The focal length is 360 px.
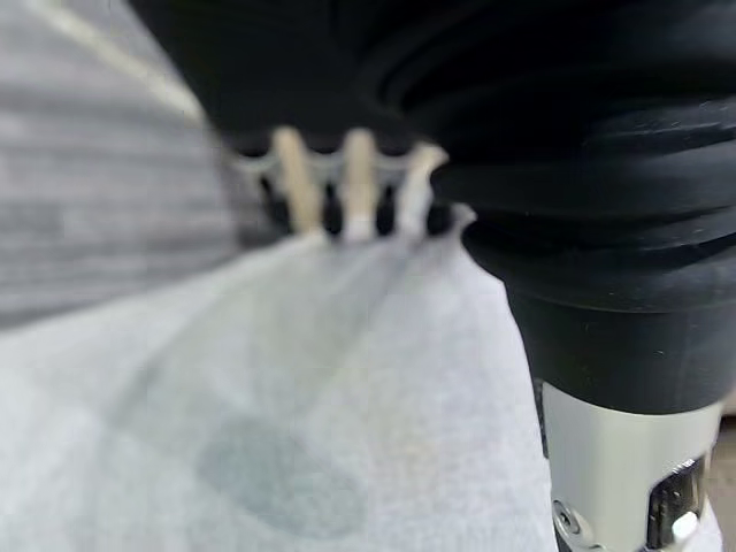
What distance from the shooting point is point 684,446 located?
0.069 metres

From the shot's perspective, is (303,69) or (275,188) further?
(275,188)

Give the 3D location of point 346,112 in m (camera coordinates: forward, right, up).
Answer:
(0.081, -0.007, 0.041)

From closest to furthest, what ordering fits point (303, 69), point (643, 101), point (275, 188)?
1. point (643, 101)
2. point (303, 69)
3. point (275, 188)

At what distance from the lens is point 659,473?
7.1 cm

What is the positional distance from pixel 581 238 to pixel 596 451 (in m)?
0.046

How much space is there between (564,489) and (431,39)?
9.8 centimetres

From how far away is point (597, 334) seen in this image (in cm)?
6.6

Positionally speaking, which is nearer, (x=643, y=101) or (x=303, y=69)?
(x=643, y=101)

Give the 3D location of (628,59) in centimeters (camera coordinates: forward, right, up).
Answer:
(4.6, 3.3, 3.1)

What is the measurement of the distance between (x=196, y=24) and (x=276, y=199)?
0.102 metres

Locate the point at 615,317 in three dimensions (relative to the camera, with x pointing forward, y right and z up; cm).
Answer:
(6.3, 4.2, -0.4)

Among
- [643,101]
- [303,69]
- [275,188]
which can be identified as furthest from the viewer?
[275,188]

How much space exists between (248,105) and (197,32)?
0.057ft

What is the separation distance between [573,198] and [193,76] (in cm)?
7.5

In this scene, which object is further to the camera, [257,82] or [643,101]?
[257,82]

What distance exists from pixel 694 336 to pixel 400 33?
70 mm

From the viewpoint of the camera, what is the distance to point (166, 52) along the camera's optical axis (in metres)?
0.068

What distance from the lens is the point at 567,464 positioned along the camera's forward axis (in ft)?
0.271

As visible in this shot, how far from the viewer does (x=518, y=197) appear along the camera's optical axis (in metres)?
0.062

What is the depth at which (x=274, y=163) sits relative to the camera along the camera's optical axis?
13.6 centimetres

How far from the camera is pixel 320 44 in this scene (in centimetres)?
6.4

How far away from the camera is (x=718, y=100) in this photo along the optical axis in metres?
0.048
